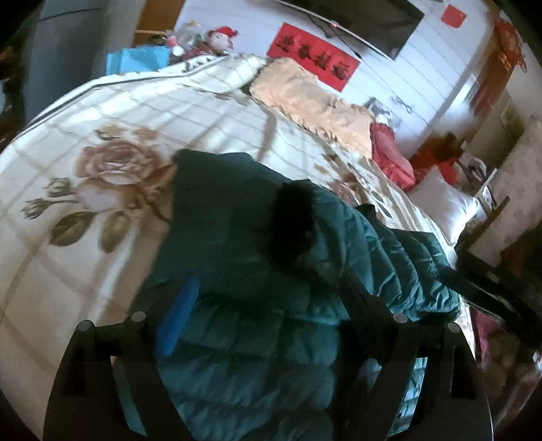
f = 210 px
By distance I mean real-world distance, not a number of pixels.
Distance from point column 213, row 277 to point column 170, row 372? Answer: 0.087 metres.
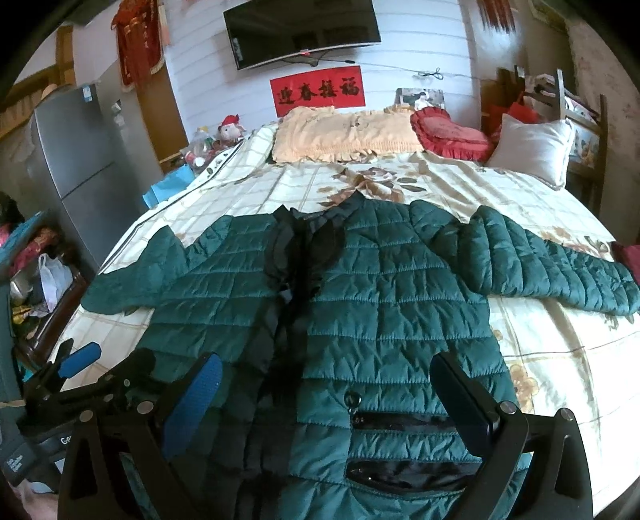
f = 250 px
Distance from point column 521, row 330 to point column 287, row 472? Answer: 0.283 metres.
